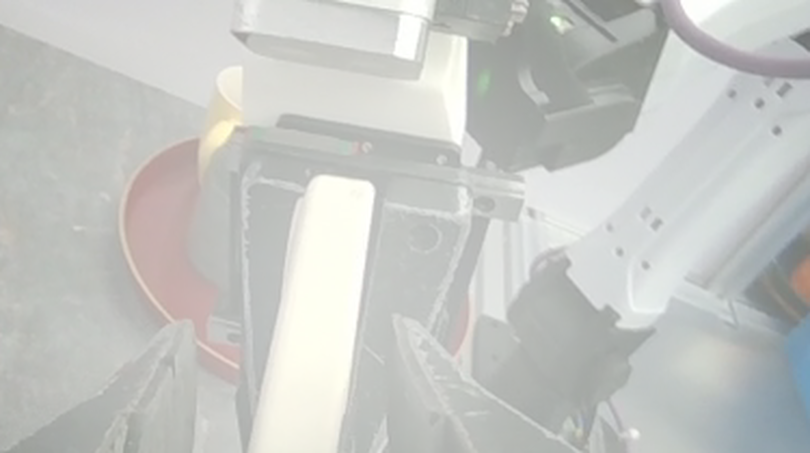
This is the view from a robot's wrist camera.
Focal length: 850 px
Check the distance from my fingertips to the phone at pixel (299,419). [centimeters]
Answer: Roughly 3.2 centimeters.
